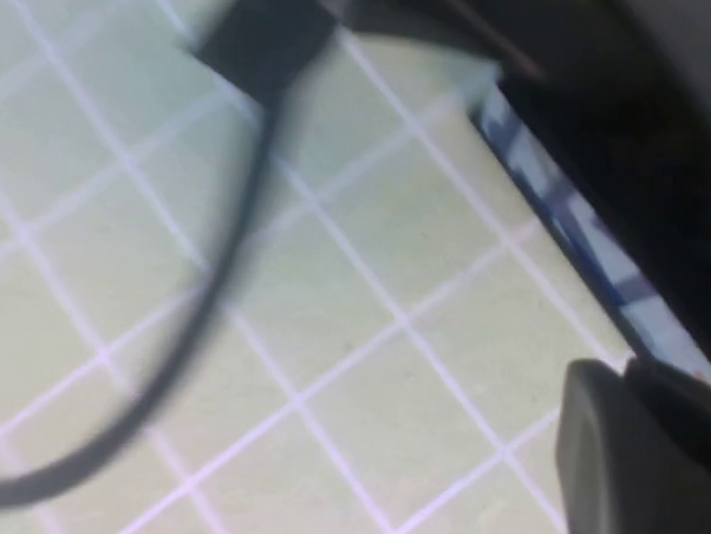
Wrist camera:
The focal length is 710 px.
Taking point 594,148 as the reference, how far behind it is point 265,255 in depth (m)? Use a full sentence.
The camera's distance to point 265,255 is greater than its distance to point 594,148 by 0.03 meters.

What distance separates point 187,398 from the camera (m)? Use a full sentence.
Relative to the camera, point 187,398 sits at a depth of 0.22 meters.

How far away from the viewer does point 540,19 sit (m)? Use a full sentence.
Point 540,19 lies at roughly 0.17 meters from the camera.

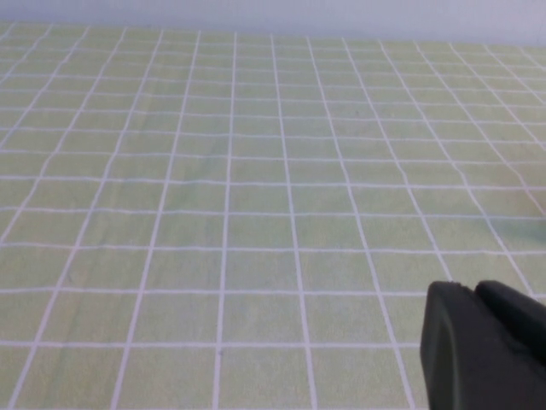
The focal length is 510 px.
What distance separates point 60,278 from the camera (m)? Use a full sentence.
Relative to the camera, point 60,278 sits at a depth of 0.33 meters.

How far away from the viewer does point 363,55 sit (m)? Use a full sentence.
Point 363,55 lies at roughly 0.70 meters from the camera.

